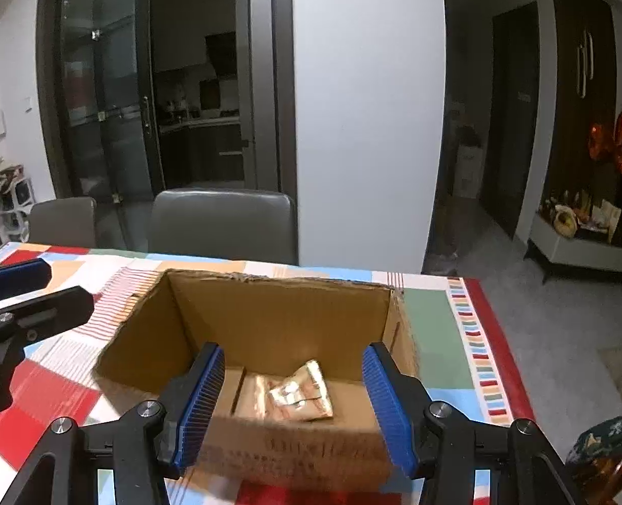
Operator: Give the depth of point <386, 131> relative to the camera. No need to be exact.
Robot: 116 cm
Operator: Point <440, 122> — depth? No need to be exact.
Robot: 111 cm
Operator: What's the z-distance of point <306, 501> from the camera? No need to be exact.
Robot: 23 cm
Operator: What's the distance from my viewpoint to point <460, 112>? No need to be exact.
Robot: 293 cm
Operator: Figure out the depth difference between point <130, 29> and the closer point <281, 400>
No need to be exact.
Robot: 79 cm
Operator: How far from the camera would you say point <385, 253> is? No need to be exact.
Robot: 143 cm
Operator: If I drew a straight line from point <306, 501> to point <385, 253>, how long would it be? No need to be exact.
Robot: 127 cm
